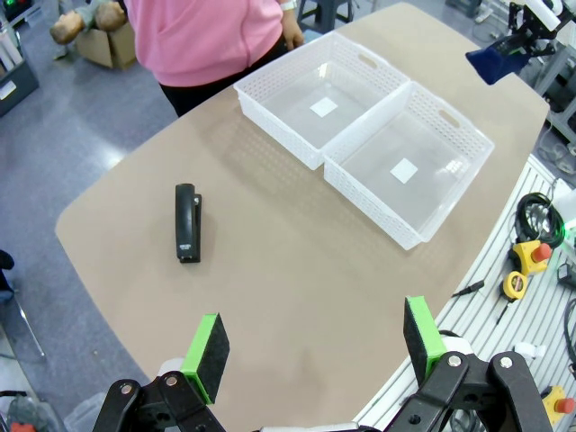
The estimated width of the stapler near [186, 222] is four centimetres.
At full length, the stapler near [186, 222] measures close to twelve centimetres.
